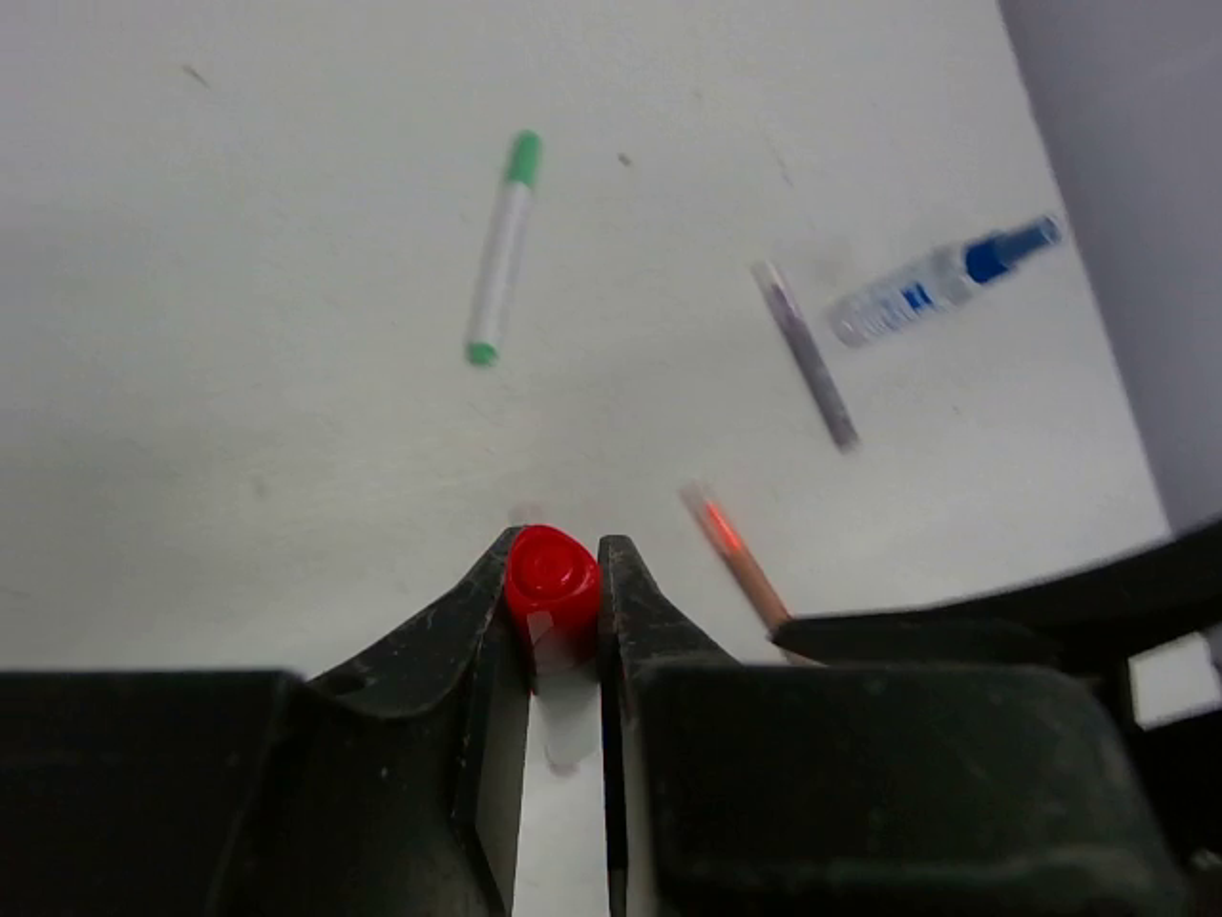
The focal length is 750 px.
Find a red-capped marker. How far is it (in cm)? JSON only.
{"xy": [548, 572], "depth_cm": 11.4}
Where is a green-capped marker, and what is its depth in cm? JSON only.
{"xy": [503, 249], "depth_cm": 36.2}
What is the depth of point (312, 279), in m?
0.323
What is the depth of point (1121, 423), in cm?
56.4
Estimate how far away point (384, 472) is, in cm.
32.4
